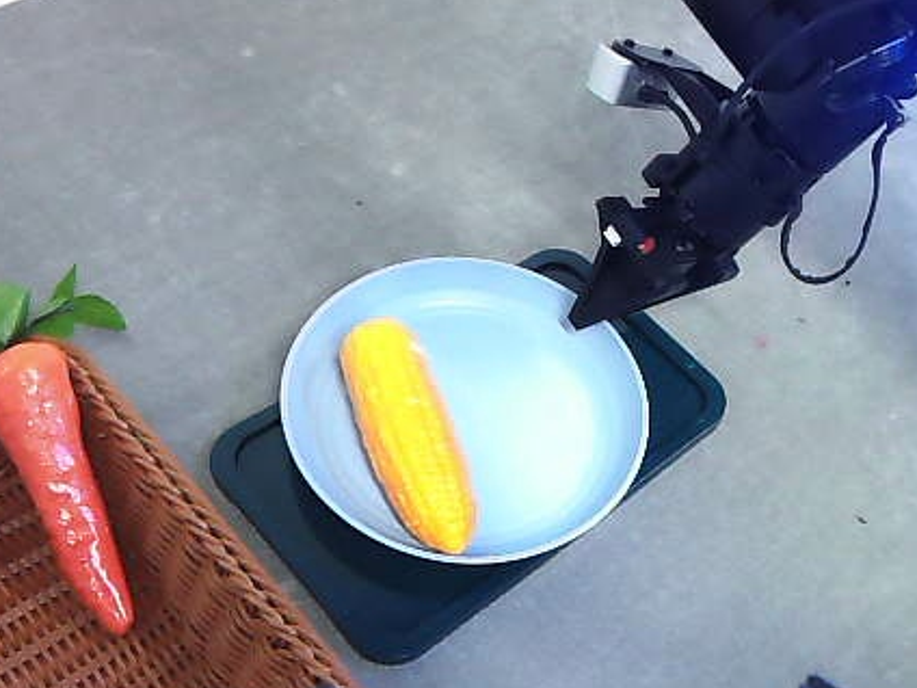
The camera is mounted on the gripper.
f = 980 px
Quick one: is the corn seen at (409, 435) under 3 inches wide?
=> yep
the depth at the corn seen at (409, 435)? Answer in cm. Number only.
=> 51.7
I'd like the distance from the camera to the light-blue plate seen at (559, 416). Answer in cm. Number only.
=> 58.3
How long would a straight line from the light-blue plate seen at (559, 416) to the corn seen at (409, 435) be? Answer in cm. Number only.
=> 10.3
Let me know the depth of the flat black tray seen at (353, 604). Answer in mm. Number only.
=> 500
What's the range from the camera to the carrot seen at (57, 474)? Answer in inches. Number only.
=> 17.8
